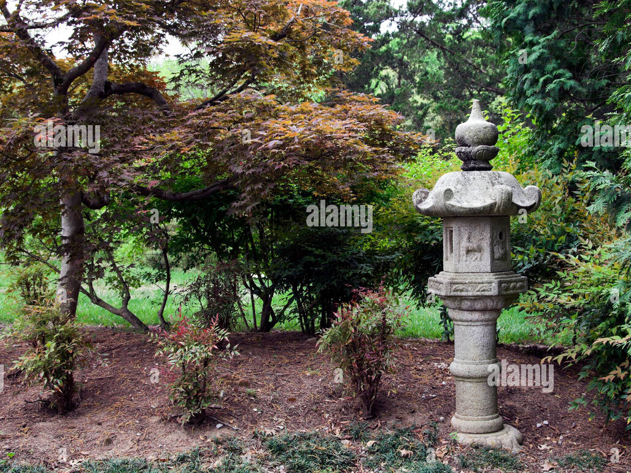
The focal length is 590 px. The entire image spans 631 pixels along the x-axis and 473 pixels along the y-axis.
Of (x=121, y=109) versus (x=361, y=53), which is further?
(x=361, y=53)

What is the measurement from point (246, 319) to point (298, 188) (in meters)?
2.17

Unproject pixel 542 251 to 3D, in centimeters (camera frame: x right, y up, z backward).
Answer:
(247, -17, -628)

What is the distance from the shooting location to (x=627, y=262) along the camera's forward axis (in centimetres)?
416

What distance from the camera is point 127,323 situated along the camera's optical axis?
9.20m

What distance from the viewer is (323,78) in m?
7.77

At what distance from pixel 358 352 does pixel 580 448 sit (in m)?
1.95

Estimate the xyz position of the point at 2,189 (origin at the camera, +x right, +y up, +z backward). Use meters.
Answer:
(-3.28, 0.49, -6.28)

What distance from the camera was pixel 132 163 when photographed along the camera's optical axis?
6.05 m

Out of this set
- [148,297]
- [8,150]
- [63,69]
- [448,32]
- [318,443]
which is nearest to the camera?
[318,443]

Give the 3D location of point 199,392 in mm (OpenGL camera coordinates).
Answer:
(-947, -1285, -4825)

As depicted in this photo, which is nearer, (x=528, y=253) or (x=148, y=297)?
(x=528, y=253)

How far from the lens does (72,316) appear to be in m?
5.70

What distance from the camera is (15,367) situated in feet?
16.6

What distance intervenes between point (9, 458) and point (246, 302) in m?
4.07

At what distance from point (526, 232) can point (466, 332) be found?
239 cm

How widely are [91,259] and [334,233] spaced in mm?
2739

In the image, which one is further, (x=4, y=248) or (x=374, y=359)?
(x=4, y=248)

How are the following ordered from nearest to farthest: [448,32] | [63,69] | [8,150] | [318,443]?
1. [318,443]
2. [8,150]
3. [63,69]
4. [448,32]

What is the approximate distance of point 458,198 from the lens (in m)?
4.51

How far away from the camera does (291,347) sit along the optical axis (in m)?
6.90

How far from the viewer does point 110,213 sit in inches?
255

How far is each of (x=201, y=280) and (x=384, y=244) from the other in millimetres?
2272
